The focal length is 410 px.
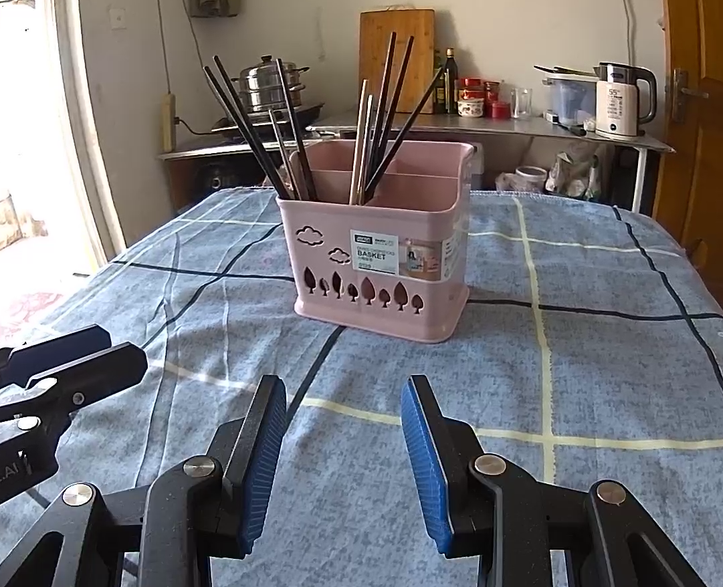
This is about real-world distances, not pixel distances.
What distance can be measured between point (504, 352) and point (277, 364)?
17.4cm

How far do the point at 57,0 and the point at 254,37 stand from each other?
921mm

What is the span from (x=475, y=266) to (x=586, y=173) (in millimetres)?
1291

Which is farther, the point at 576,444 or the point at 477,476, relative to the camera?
the point at 576,444

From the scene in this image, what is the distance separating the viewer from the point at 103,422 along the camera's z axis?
25.4 centimetres

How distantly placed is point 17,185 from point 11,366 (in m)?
3.99

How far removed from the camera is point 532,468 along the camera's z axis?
0.21 meters

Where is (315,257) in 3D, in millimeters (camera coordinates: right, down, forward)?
(-38, -30, 339)

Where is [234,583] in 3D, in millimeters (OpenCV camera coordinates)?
(-62, 147, 162)

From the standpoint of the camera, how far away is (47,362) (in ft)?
0.49

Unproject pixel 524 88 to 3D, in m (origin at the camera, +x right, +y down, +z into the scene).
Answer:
(0.616, -0.758, 1.316)

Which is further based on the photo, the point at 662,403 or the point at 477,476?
the point at 662,403

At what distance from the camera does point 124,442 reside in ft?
0.79

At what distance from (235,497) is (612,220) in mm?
592

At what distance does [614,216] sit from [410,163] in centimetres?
36.5

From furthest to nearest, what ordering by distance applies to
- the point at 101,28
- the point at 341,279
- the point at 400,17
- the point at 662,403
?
1. the point at 400,17
2. the point at 101,28
3. the point at 341,279
4. the point at 662,403

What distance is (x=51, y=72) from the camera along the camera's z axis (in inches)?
38.68

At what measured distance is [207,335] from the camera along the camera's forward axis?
1.118ft

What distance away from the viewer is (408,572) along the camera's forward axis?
6.56 inches

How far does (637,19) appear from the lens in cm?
108.2

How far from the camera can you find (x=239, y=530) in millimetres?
65

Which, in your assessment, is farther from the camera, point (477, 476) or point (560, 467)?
point (560, 467)

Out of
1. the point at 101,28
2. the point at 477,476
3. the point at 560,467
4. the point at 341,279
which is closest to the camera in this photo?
the point at 477,476
